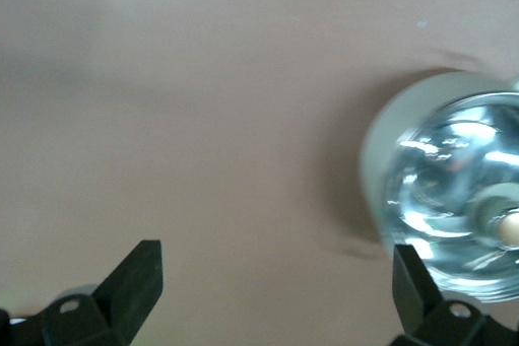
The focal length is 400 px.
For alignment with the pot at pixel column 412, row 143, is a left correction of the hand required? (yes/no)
No.

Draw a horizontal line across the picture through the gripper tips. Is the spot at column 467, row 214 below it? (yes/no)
No.

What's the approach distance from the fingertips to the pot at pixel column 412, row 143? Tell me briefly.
9.4 inches or so.

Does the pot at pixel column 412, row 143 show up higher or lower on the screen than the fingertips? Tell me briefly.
The pot at pixel column 412, row 143 is higher in the picture.

